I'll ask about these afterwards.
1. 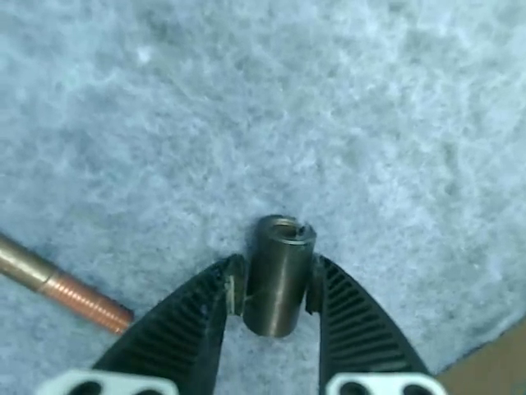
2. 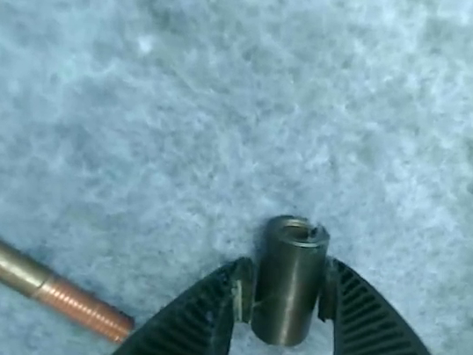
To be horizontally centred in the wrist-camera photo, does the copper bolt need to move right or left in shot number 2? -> right
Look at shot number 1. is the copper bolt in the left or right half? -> left
